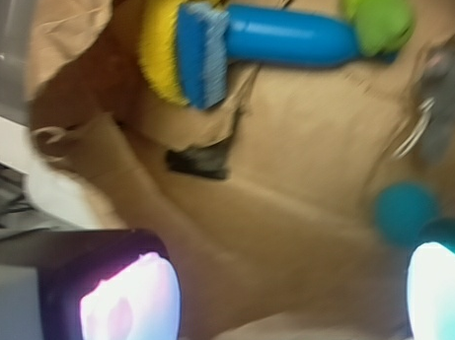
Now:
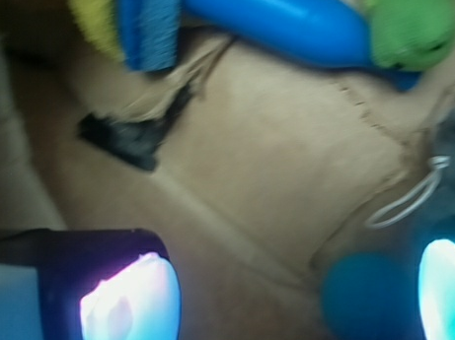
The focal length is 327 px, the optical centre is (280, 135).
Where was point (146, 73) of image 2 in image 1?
[207, 108]
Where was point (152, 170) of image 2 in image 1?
[225, 177]
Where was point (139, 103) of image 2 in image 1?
[209, 131]
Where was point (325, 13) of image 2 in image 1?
[323, 30]
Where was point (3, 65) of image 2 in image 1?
[118, 132]
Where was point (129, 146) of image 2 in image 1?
[206, 165]
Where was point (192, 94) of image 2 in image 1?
[242, 112]
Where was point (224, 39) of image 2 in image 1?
[254, 67]
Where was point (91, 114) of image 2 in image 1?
[170, 151]
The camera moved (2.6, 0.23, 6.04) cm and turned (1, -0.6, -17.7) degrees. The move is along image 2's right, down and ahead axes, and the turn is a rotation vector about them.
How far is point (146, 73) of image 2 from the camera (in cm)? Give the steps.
Match in image 1: (207, 108)
Lens distortion: small
Without the rotation = (207, 108) rotated by (-1, 0.6, 17.7) degrees = (221, 93)
Parallax in x = 221 − 146 = 75 px
Pixels from centre = 221 − 280 = -59 px
Depth = (focal length × move right − pixels from centre × move ahead) / parallax = (327 × 2.6 − (-59) × 6.04) / 75 = (850.2 − (-356.36)) / 75 = 1206.56 / 75 = 16.1 cm
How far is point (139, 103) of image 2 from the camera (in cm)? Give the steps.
Match in image 1: (209, 131)
Lens distortion: small
Without the rotation = (209, 131) rotated by (-1, 0.6, 17.7) degrees = (216, 116)
Parallax in x = 216 − 139 = 77 px
Pixels from centre = 216 − 280 = -64 px
Depth = (focal length × move right − pixels from centre × move ahead) / parallax = (327 × 2.6 − (-64) × 6.04) / 77 = (850.2 − (-386.56)) / 77 = 1236.76 / 77 = 16.1 cm
